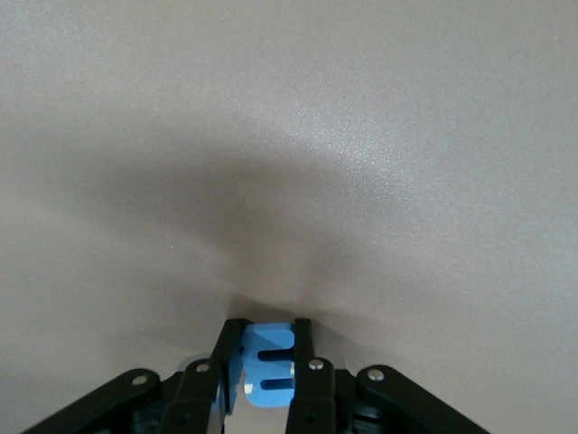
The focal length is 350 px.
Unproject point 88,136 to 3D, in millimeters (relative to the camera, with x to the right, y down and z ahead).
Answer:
(-83, -33, 142)

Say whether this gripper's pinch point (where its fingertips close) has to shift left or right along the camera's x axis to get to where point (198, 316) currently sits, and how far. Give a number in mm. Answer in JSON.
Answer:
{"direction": "left", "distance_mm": 30}

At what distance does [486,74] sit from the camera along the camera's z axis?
0.139 metres

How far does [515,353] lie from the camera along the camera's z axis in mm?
155

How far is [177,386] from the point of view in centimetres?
11.1

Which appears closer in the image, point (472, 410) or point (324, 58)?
point (324, 58)

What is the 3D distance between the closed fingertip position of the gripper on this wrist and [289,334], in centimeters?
2.4

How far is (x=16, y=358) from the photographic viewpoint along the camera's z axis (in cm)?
15.4

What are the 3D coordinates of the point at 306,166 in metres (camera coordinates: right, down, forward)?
(0.006, -0.021, 0.144)

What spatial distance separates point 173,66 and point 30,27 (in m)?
0.058

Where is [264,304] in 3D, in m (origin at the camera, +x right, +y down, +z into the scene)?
(-0.012, 0.037, 0.152)

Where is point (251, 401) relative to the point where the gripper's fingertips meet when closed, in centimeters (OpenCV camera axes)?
(-0.6, 1.7, -1.9)

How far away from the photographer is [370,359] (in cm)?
15.5

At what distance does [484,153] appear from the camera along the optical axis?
0.471ft

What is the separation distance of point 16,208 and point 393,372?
6.38 inches

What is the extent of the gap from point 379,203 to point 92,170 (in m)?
0.120

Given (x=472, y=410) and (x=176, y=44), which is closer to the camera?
(x=176, y=44)

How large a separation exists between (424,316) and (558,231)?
0.067 m

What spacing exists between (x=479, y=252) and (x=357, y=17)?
0.358 feet

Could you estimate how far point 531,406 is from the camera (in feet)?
0.519

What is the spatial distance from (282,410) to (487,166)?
0.139 m

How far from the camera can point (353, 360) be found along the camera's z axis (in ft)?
0.510

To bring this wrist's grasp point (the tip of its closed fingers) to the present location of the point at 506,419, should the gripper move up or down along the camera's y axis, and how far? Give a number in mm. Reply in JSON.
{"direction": "down", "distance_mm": 33}

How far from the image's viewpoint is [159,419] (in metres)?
0.088
